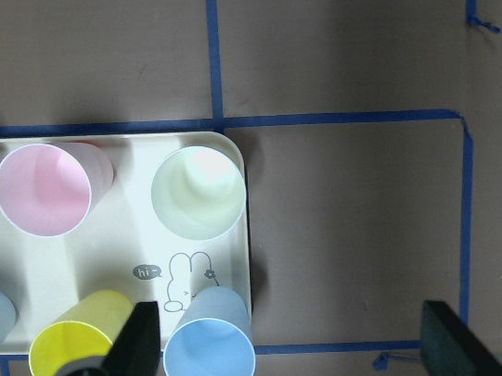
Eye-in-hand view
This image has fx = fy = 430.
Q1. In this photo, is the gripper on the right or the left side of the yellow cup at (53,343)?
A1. Right.

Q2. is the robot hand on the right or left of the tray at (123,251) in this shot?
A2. Right.

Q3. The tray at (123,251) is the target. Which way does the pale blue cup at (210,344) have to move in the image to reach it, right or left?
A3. Left.

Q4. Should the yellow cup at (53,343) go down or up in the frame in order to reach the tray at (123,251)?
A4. Up.

